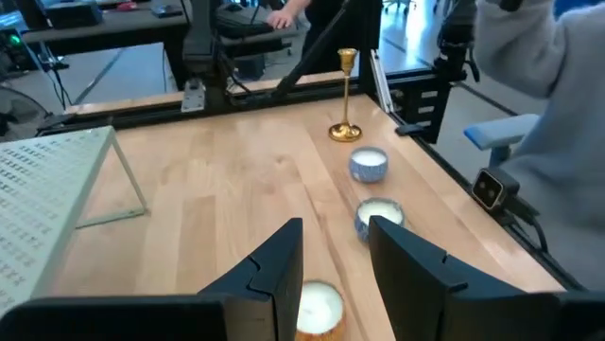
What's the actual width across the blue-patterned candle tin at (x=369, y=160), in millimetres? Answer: My estimate is 59 millimetres.
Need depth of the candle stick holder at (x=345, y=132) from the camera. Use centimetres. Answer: The camera is 59.9 centimetres from the candle stick holder at (x=345, y=132).
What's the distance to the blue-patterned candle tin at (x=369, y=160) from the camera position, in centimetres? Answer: 48.1 centimetres, roughly.
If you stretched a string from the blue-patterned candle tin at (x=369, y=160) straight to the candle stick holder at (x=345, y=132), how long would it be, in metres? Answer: Estimated: 0.134 metres.
